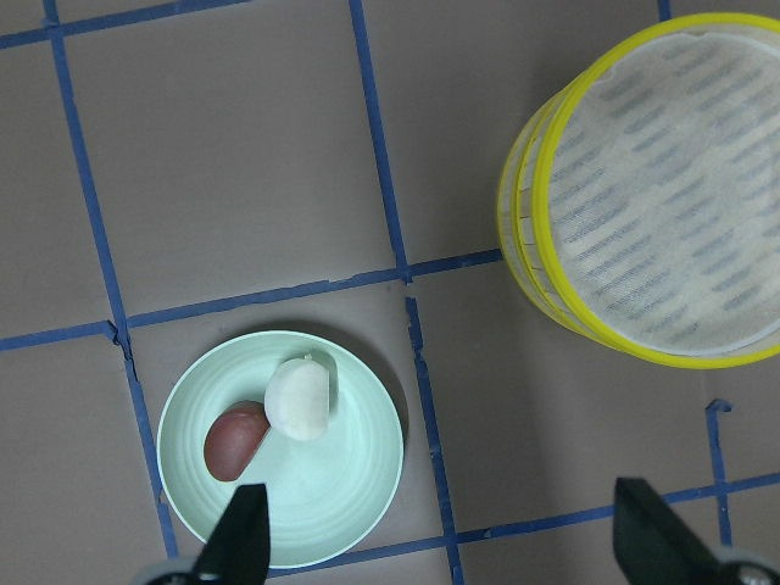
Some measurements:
Find the gripper displacement, left-right and up-down in the camera view, that aligns it with the steamer at 658,183. Use a full sentence.
To aim the arm at the steamer at 658,183, jog it 16.4 cm right and 10.7 cm up.
how far away is the steamer at 658,183 from the camera in this shot
Use a full sentence.
The camera's distance to the steamer at 658,183 comes out to 38.0 cm.
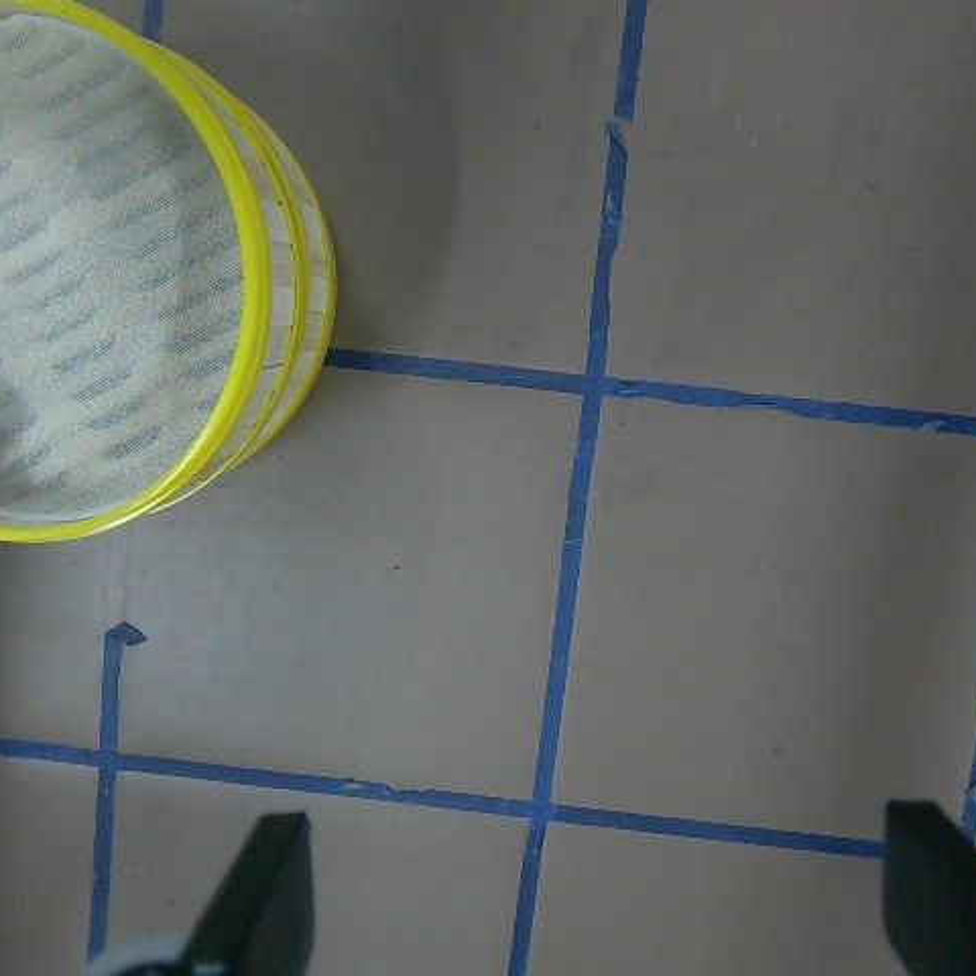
Find the gripper displacement, left-right and up-down in the camera view, that aligns it with the steamer at 285,308. Use a full sentence.
To aim the arm at the steamer at 285,308, jog it 11.1 cm left and 10.6 cm up.
how far away is the steamer at 285,308 from the camera in this shot
Use a full sentence.
The camera's distance to the steamer at 285,308 comes out to 39.7 cm.
